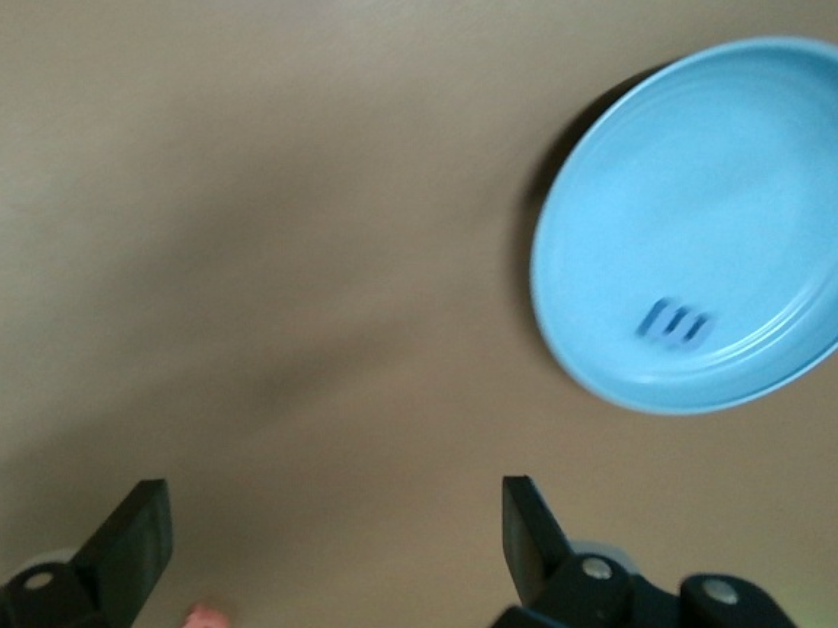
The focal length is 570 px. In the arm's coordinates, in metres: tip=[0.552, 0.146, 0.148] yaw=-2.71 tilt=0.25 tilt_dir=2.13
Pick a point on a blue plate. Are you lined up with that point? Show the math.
Blue plate: pixel (684, 263)
Going straight down, the gripper lands at: (341, 289)
Error right in the image ≈ 0.188 m
Error up in the image ≈ 0.010 m
Image right, in the arm's axes = (cos(yaw), sin(yaw)) = (cos(-2.71), sin(-2.71)) = (-0.908, -0.418)
Image up, in the arm's axes = (-sin(yaw), cos(yaw)) = (0.418, -0.908)
Move = error right × image right + error up × image up = 0.188 × (-0.908, -0.418) + 0.010 × (0.418, -0.908) = (-0.167, -0.088) m
Target = tip + move = (0.552, 0.146) + (-0.167, -0.088) = (0.385, 0.058) m
Length of the move = √((-0.167)² + (-0.088)²) = 0.189 m
Lined up (within 0.02 m)? 0.189 ≥ 0.02, so no
